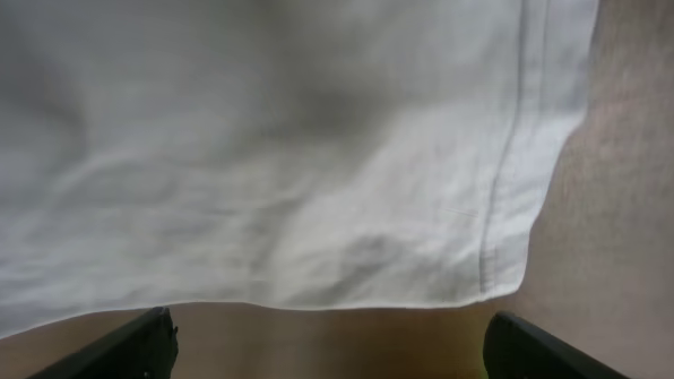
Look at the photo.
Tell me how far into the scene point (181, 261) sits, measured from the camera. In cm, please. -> 16.9
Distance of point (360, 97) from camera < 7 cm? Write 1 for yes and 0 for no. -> 0
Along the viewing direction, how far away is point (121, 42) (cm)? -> 10.6
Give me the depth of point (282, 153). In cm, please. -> 12.7
